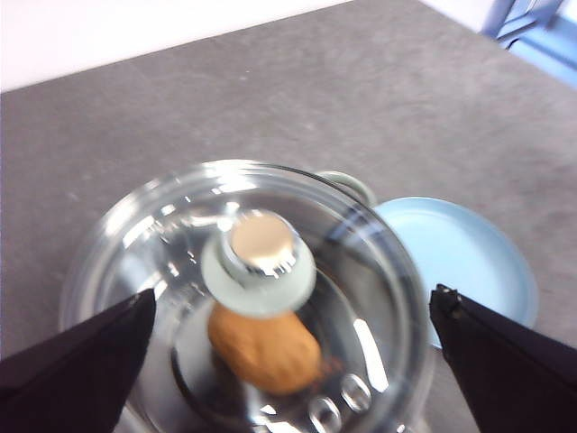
**Tell me if the pot located at (244, 308) is farther away than the potato located at (263, 350). Yes or no?**
no

**Tell me if the point at (288, 320) is farther away than the point at (459, 404). Yes or no?**
no

**Tell me if the lid located at (163, 234) is farther away than the point at (499, 201). Yes or no?**
no

**Tell me if the point at (43, 231) is farther away than the point at (435, 143). Yes or no?**
no

**Compute the depth of the point at (78, 308) in camera coordinates. (Unit: metres)**
0.262 metres

**distance the point at (288, 320) and the lid located at (163, 234)
(Unit: metres)**
0.119 metres

**What depth does the camera see the point at (276, 216) at, in metres?**
0.258 metres

